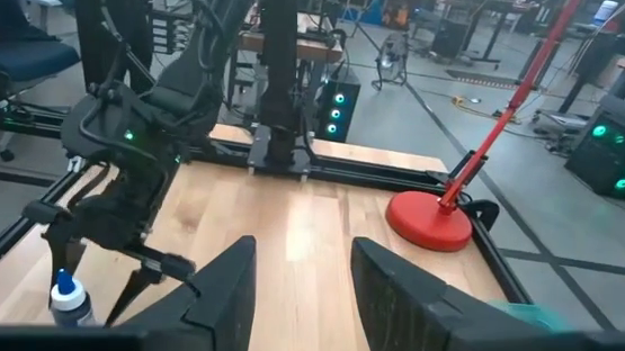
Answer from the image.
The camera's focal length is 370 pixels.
To grasp the bottle at (x=71, y=306), the jaws have to slide left.
Getting the fingertips onto the blue cap at (x=65, y=285) requires moving 0.207 meters left, 0.146 meters down and 0.204 meters forward.
In the camera picture, the jaws need to travel toward the bottle at (x=71, y=306) by going down.
The bottle at (x=71, y=306) is at a depth of 0.343 meters.
